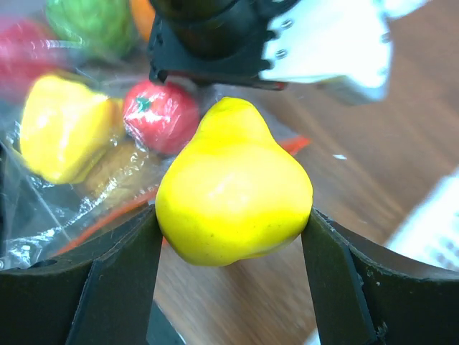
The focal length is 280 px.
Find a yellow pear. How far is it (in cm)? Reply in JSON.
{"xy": [233, 180], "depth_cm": 11.2}
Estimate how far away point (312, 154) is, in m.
0.285
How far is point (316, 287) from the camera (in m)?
0.118
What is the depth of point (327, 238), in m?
0.104
